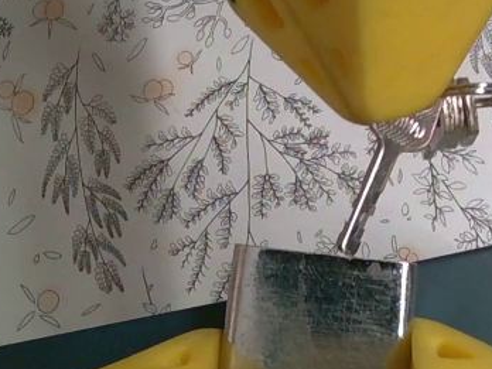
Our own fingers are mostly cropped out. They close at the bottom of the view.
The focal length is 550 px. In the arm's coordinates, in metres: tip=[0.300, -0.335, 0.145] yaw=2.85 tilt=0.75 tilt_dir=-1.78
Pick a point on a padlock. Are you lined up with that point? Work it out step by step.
Padlock: at (317, 338)
Spot straight below the gripper: (310, 355)
Error right in the image ≈ 0.002 m
Error up in the image ≈ 0.004 m
Image right, in the arm's axes = (cos(yaw), sin(yaw)) = (cos(2.85), sin(2.85)) = (-0.958, 0.287)
Image up, in the arm's axes = (-sin(yaw), cos(yaw)) = (-0.287, -0.958)
Move = error right * image right + error up * image up = 0.002 * (-0.958, 0.287) + 0.004 * (-0.287, -0.958) = (-0.003, -0.003) m
Target = tip + move = (0.300, -0.335) + (-0.003, -0.003) = (0.297, -0.338) m
Length of the move = sqrt((-0.003)^2 + (-0.003)^2) = 0.004 m
Lined up (within 0.02 m)? 0.004 < 0.02, so yes
